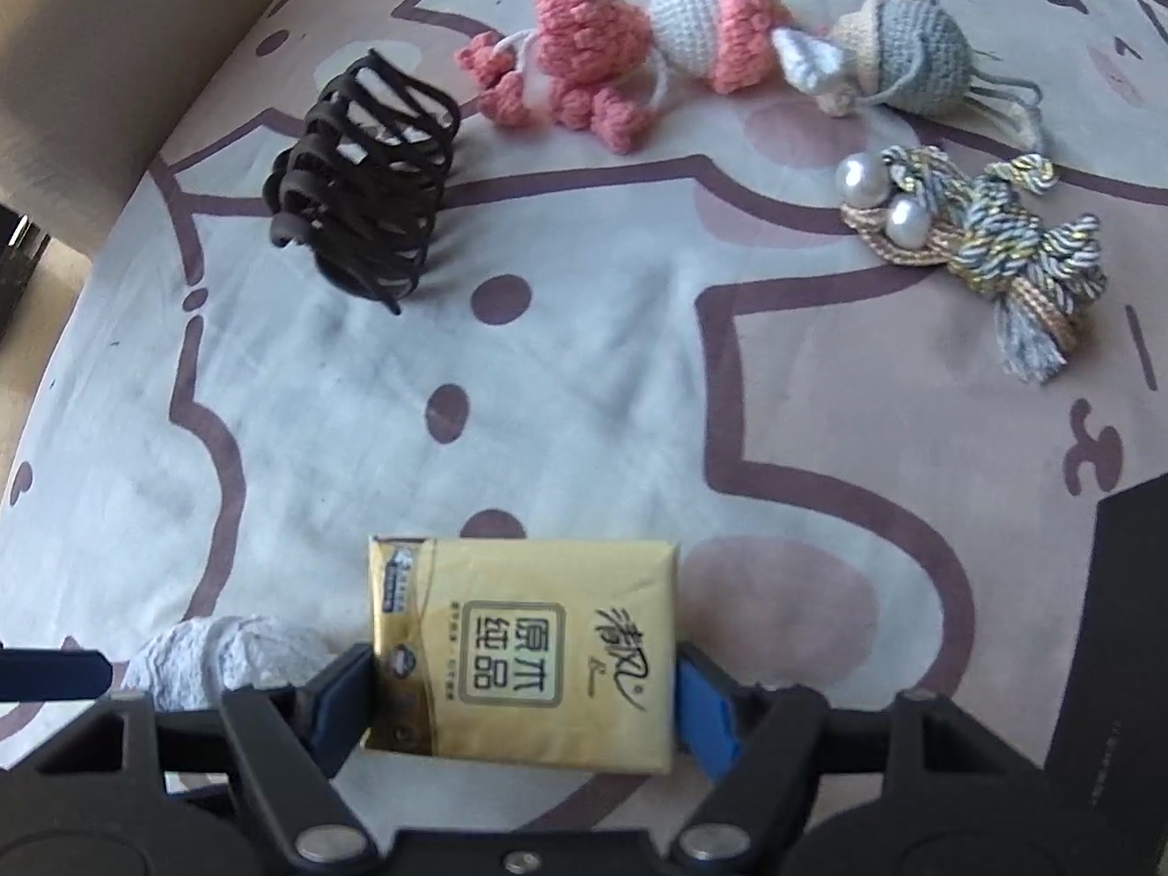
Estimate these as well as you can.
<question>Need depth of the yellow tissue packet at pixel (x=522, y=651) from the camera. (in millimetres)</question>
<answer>~125 mm</answer>
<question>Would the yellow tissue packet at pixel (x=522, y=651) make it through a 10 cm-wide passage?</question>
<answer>Yes</answer>
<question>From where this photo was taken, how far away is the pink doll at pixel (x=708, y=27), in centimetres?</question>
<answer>~18.3 cm</answer>
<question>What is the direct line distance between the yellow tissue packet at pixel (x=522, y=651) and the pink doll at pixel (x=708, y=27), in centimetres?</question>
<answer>~21.5 cm</answer>
